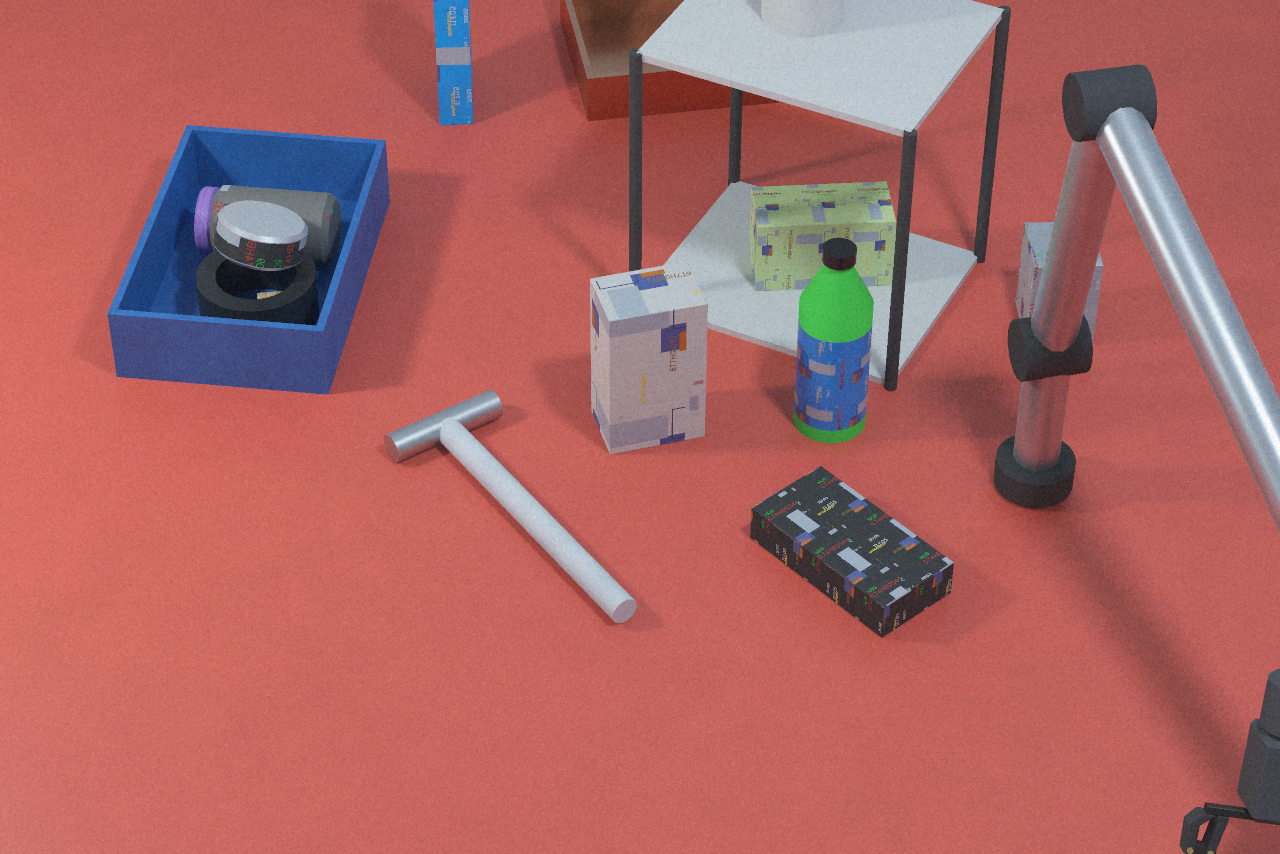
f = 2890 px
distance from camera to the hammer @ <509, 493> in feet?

8.3 feet

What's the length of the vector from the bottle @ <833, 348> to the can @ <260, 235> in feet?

1.8 feet

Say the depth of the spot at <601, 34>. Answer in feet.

10.2 feet

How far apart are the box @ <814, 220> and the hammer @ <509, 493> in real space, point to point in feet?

1.4 feet

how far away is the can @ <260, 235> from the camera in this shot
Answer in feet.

8.8 feet

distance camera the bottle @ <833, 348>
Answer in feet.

8.3 feet

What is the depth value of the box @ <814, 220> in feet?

8.9 feet

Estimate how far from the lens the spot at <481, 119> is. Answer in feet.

9.8 feet

